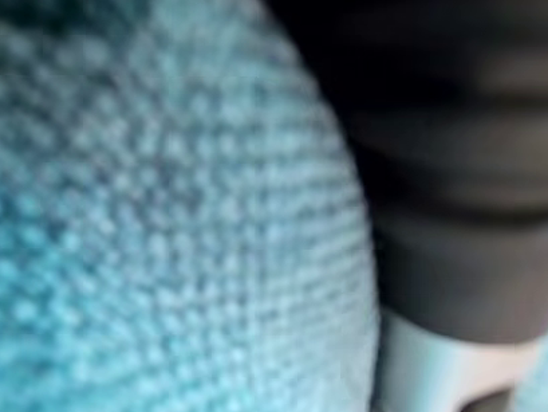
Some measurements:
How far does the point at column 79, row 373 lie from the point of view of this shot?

Close to 1.4 inches.

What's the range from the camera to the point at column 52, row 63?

Roughly 1.6 inches.

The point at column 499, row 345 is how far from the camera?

I'd estimate 2.3 inches.

